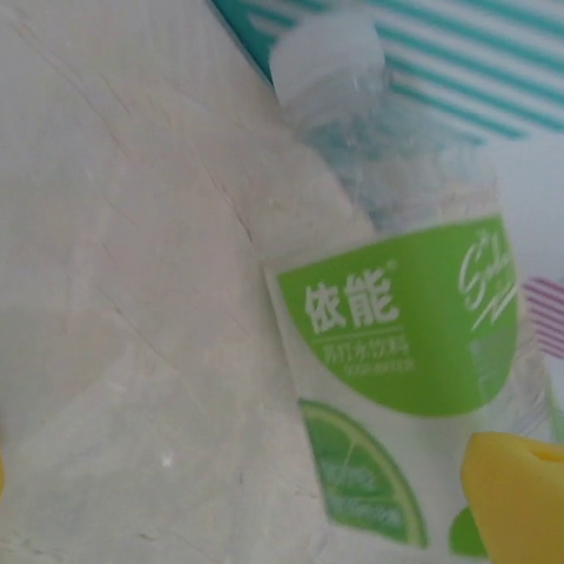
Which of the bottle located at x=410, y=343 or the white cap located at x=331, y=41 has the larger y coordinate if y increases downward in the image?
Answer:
The bottle.
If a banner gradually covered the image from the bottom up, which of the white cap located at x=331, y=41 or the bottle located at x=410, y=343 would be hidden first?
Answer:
The bottle.
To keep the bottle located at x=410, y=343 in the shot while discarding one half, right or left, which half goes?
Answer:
Left.
